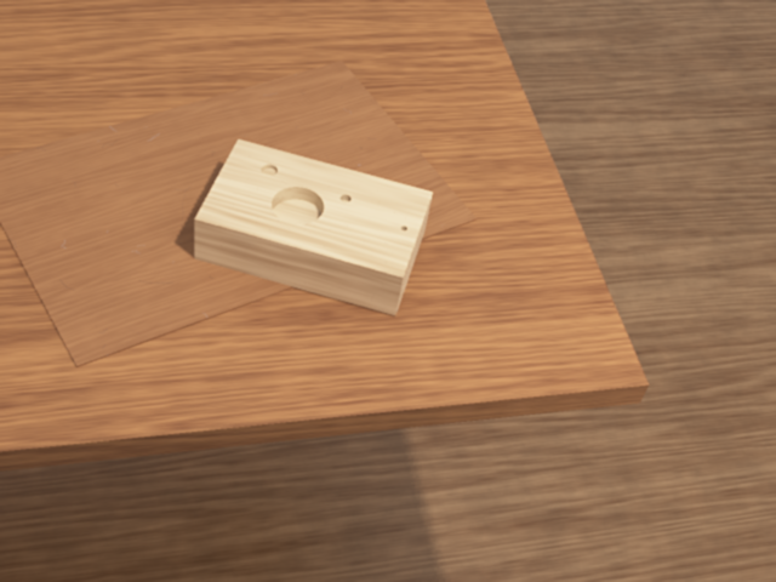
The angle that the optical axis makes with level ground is 48 deg.
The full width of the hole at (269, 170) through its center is 0.5 inches.
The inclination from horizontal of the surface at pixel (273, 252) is 90 deg.
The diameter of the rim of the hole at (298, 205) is 1.6 inches.
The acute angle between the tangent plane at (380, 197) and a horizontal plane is 0 deg.
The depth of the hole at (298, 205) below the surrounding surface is 0.5 inches.
